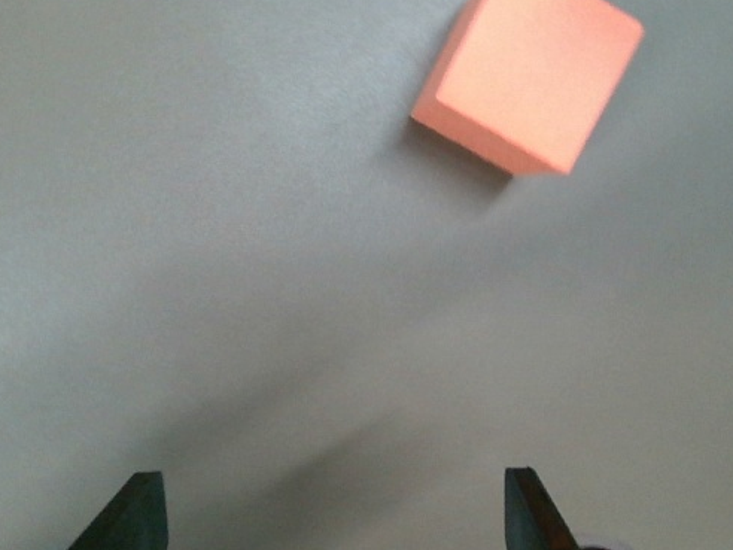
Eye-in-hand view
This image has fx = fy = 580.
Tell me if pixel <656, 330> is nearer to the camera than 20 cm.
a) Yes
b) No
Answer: b
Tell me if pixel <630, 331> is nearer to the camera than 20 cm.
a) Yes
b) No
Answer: b
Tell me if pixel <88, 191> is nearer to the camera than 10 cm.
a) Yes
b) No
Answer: b
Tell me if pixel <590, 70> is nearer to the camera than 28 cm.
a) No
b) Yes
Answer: b
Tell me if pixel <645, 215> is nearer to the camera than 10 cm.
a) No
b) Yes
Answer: a
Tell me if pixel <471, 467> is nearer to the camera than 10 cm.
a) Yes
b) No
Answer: b
